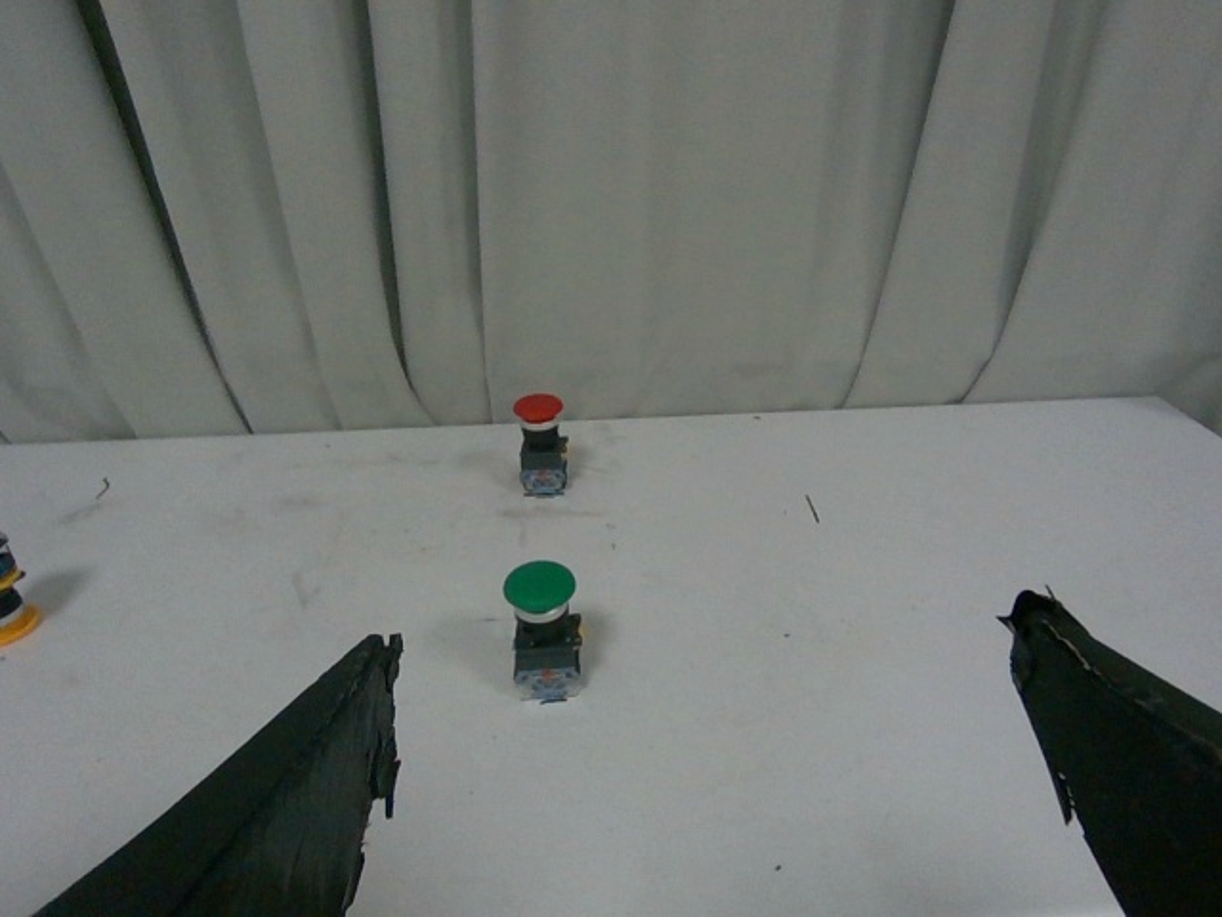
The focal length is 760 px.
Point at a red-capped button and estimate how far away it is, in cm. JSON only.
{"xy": [537, 409], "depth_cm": 58.2}
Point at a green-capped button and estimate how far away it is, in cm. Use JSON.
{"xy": [541, 587], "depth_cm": 40.7}
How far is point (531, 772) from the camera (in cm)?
39.4
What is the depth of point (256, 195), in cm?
58.3
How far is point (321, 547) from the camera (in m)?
0.565
